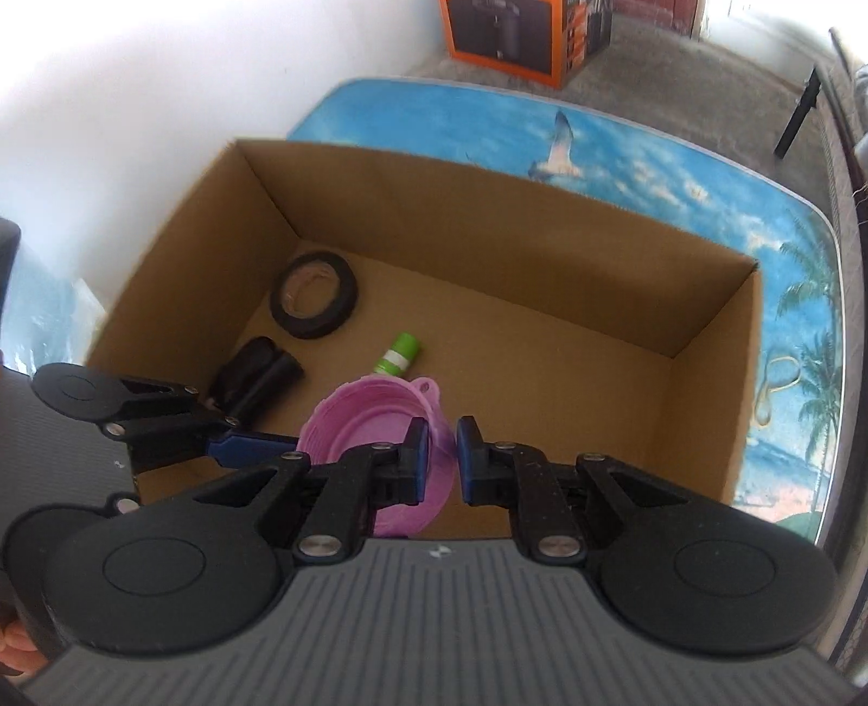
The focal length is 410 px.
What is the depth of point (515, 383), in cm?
24.2
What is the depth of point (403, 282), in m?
0.279
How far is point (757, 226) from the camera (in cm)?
25.7
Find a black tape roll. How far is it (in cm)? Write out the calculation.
Position in the image: (312, 265)
Endpoints: (284, 329), (345, 261)
Span in pixels = √((345 - 284)² + (329 - 261)²) = 91 px
True span ≈ 6.4 cm
Depth = focal length · true span / span in pixels = 410 · 6.4 / 91 = 28.8 cm
